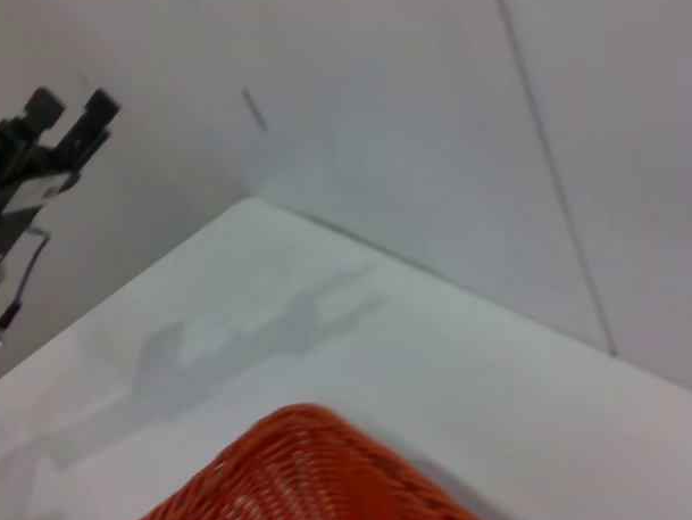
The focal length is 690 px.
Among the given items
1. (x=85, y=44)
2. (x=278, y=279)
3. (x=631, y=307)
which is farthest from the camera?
(x=85, y=44)

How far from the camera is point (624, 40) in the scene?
0.268 metres

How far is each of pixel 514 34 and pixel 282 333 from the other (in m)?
0.386

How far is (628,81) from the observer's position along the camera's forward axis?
28.0 cm

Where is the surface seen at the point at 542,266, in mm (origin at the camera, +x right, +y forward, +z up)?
(125, 435, -4)

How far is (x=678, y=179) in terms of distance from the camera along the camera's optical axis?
29.7 centimetres

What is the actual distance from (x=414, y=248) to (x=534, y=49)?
28.5 cm

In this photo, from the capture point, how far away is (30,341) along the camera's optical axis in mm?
1121

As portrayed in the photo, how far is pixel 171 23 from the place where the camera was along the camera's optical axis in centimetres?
65.6

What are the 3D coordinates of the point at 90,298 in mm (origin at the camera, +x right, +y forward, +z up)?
(-427, 1166, -65)

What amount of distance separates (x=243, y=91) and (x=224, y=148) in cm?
18.4

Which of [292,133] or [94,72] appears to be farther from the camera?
[94,72]

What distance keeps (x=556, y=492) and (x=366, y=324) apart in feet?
0.755

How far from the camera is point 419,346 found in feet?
1.763

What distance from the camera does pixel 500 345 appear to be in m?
0.501

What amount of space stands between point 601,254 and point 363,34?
18.6 cm

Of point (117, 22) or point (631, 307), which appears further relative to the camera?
point (117, 22)

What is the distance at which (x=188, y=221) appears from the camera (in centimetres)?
123.8

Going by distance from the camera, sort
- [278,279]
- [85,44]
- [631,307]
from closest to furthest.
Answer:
[631,307]
[278,279]
[85,44]

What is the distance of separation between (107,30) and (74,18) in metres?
0.112

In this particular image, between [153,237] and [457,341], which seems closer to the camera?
[457,341]

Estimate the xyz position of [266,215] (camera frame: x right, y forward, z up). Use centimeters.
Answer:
(-9.6, 83.1, 5.4)

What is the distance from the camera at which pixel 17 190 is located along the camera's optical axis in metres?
0.481
